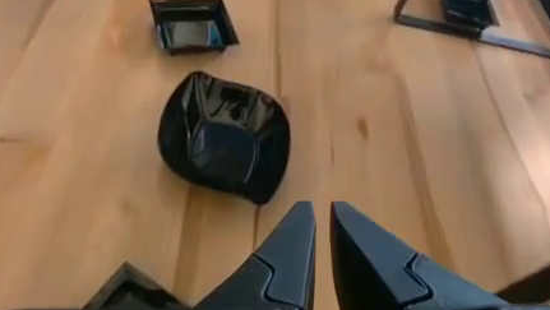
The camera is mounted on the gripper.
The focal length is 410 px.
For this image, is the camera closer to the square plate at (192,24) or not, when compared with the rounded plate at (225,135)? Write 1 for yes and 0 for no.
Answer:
0
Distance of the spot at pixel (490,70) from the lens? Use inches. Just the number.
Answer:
16.2
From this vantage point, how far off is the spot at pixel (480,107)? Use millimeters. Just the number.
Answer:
376
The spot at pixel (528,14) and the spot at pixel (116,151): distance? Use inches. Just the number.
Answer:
19.6
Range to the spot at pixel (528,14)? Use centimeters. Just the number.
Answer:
49.4
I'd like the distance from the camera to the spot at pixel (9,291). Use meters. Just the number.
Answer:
0.217
